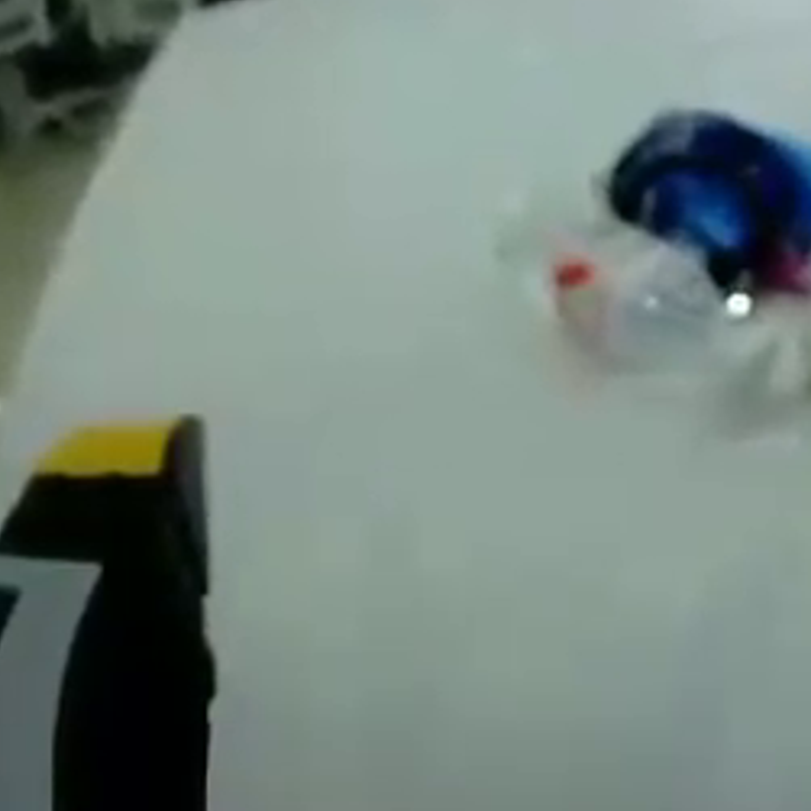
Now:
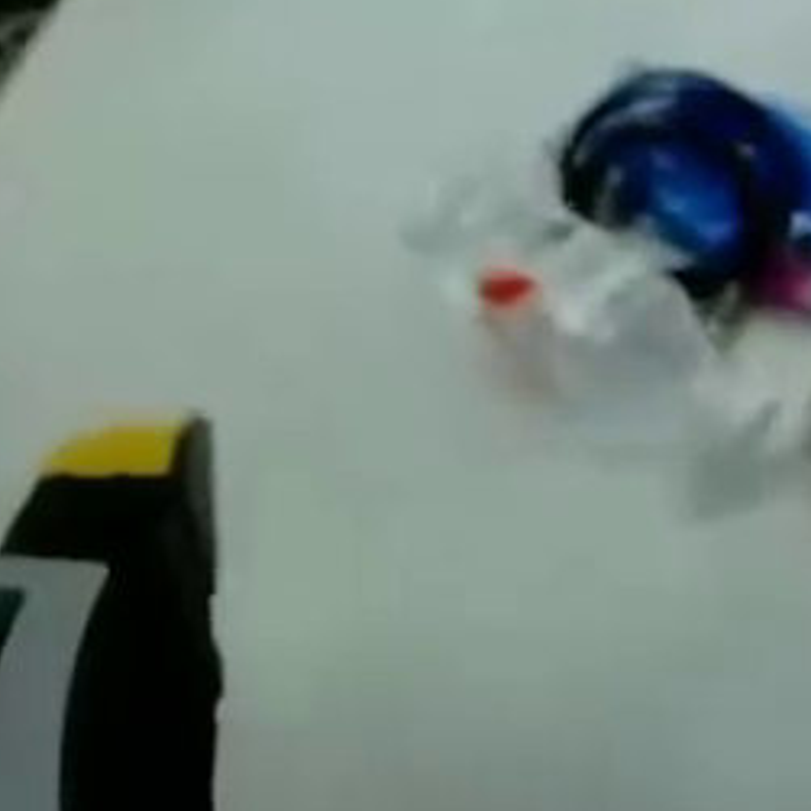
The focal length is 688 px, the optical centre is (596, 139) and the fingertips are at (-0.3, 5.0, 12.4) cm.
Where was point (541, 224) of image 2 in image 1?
[599, 228]
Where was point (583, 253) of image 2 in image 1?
[630, 245]
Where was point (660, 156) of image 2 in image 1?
[686, 180]
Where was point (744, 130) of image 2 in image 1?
[752, 157]
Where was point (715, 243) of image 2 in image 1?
[731, 243]
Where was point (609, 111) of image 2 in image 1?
[644, 148]
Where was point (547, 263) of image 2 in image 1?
[604, 253]
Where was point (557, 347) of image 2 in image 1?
[616, 315]
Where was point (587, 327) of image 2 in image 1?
[639, 297]
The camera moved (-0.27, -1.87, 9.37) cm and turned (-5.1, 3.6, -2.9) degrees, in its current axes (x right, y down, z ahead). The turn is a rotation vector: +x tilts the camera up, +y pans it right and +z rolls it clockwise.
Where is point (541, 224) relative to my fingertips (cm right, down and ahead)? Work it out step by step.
Same point in image 1: (599, 228)
Lens distortion: small
Without the rotation = (599, 228) rotated by (5.1, -3.6, 2.9) degrees = (553, 165)
Disparity in y = 165 − 224 = -59 px
Pixels from centre = 165 − 139 = 26 px
Depth = (focal length × move down − pixels from centre × move ahead) / disparity = (688 × (-1.87) − 26 × 9.37) / (-59) = (-1286.56 − 243.62) / (-59) = -1530.18 / (-59) = 25.9 cm
Right of the camera = (x − centre x) × depth / focal length = (541 − 596) × 25.9 / 688 = -2.1 cm
Down from the camera = (y − centre y) × depth / focal length = (224 − 139) × 25.9 / 688 = 3.2 cm
Offset = (right, down, depth) − fingertips = (-2.1, 3.2, 25.9) − (-0.3, 5.0, 12.4) = (-1.8, -1.8, 13.5) cm
Is that point where the fingertips would close? no
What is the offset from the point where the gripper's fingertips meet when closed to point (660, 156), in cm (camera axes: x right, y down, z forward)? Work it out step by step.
Same point in image 1: (686, 180)
Lens distortion: small
Without the rotation = (686, 180) rotated by (5.1, -3.6, 2.9) degrees = (642, 122)
Disparity in y = 122 − 156 = -34 px
Pixels from centre = 122 − 139 = -17 px
Depth = (focal length × move down − pixels from centre × move ahead) / disparity = (688 × (-1.87) − (-17) × 9.37) / (-34) = (-1286.56 − (-159.29)) / (-34) = -1127.27 / (-34) = 33.2 cm
Right of the camera = (x − centre x) × depth / focal length = (660 − 596) × 33.2 / 688 = 3.1 cm
Down from the camera = (y − centre y) × depth / focal length = (156 − 139) × 33.2 / 688 = 0.8 cm
Offset = (right, down, depth) − fingertips = (3.1, 0.8, 33.2) − (-0.3, 5.0, 12.4) = (3.4, -4.2, 20.8) cm
Is that point where the fingertips would close? no
